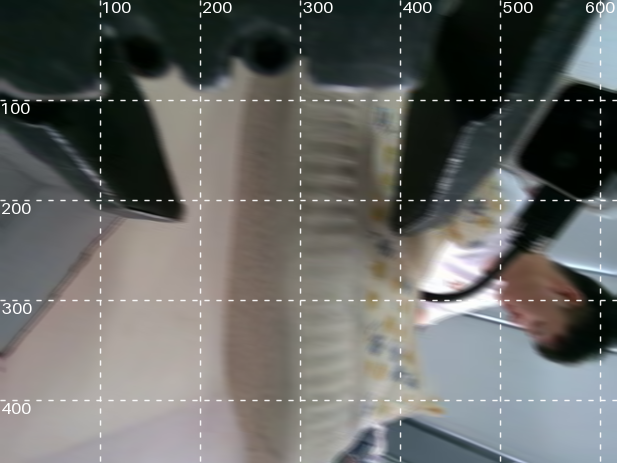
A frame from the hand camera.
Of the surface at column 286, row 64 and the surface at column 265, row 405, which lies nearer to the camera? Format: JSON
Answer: {"result": "surface at column 286, row 64"}
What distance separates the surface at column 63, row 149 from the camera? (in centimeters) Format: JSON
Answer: {"result_cm": 6.2}
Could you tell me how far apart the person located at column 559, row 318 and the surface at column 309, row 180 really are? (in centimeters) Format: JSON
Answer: {"result_cm": 100.4}
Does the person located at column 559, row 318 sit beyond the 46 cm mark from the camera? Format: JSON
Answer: {"result": true}
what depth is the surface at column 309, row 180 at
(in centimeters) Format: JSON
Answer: {"result_cm": 9.4}
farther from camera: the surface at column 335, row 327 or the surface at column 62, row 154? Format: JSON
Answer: {"result": "surface at column 335, row 327"}
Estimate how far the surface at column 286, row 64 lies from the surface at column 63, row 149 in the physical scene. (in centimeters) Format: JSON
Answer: {"result_cm": 4.0}
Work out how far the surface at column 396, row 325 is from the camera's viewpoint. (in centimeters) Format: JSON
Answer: {"result_cm": 12.7}
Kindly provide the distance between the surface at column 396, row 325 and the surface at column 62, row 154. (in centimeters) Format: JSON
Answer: {"result_cm": 10.5}
